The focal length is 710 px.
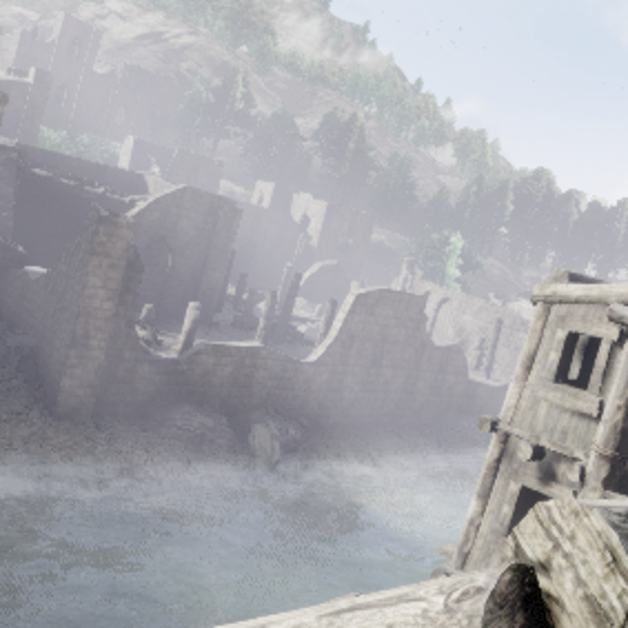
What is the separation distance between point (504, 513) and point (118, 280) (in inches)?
692

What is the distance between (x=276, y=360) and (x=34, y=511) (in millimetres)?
11791

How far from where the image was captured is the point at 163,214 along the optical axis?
3724 centimetres

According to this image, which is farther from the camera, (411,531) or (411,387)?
(411,387)

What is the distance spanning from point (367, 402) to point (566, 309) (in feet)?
77.2

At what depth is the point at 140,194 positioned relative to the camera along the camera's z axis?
153ft

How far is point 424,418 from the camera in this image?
3805 centimetres

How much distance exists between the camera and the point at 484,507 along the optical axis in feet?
42.3

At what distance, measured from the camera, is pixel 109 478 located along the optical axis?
80.0 feet

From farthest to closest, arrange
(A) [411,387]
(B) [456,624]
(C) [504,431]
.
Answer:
(A) [411,387]
(C) [504,431]
(B) [456,624]

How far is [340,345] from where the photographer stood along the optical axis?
33.1 m

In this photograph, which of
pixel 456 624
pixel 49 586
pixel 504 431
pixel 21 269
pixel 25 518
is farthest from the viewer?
pixel 21 269

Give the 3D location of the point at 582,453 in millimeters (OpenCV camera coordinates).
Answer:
(4489, 2325, 11403)

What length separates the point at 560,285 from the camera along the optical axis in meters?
12.3

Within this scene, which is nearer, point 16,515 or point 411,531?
point 16,515

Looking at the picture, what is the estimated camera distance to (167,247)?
3805 cm

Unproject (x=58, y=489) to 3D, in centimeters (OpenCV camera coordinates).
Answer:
(-724, 507, 2304)

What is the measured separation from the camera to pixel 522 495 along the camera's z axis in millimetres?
12415

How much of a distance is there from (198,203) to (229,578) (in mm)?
21932

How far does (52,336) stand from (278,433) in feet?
30.3

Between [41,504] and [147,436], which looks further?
[147,436]

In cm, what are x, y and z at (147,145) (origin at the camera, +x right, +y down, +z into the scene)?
(-1340, -1426, 6177)

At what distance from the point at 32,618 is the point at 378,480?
15.9 m
